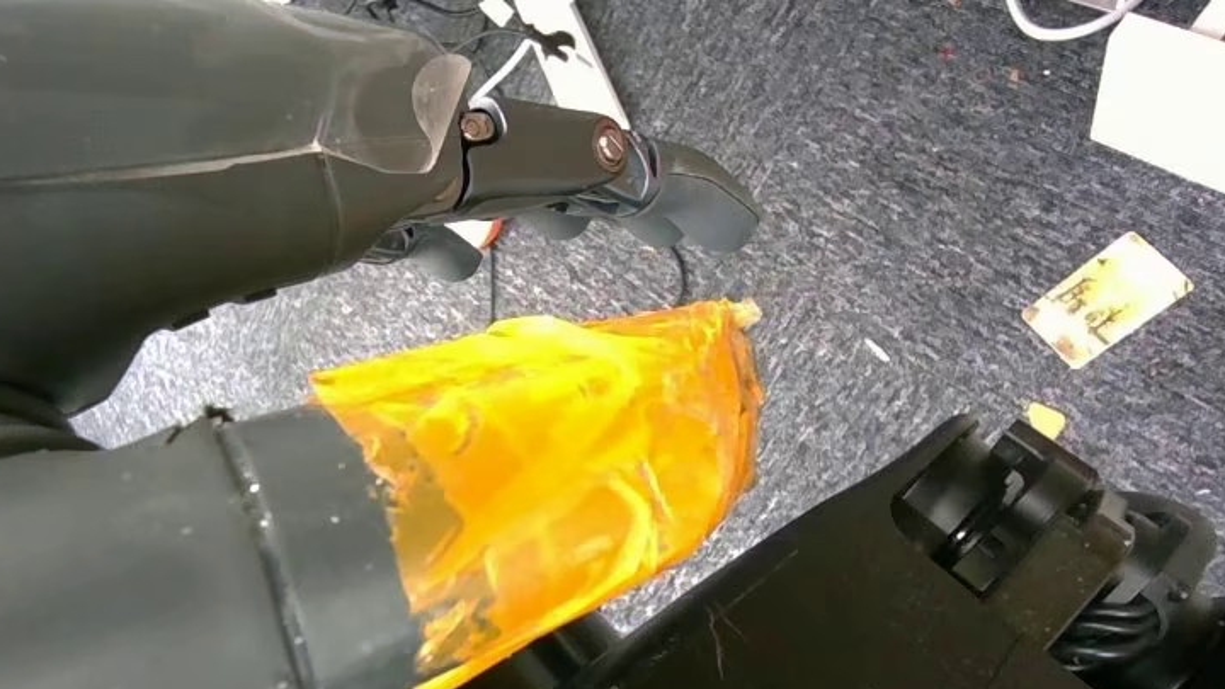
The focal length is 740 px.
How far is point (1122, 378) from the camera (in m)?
0.465
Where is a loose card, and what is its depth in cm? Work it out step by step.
Pixel: (1106, 298)
Opposite edges: (1081, 265), (1131, 332)
Size in pixels = √((1131 − 1081)² + (332 − 265)²) = 84 px
Actual size ≈ 5.2 cm
Depth = focal length × actual size ÷ size in pixels = 740 × 5.2 ÷ 84 = 45.8 cm
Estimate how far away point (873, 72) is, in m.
0.557
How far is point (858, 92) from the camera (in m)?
0.563
